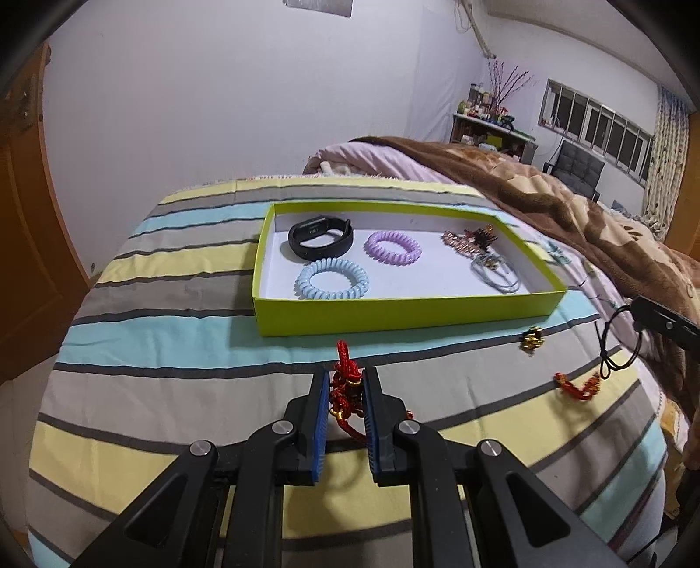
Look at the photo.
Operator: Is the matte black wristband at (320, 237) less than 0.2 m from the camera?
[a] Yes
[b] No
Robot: [b]
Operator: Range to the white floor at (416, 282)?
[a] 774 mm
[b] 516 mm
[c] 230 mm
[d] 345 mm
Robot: [c]
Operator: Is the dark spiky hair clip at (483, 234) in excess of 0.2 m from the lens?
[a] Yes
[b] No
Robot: [a]
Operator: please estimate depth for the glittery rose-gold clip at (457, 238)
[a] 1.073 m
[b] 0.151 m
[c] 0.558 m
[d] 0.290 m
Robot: [d]
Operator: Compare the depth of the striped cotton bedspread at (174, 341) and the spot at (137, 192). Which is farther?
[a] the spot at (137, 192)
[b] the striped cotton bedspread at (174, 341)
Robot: [a]
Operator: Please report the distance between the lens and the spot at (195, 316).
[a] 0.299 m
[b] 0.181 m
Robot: [b]
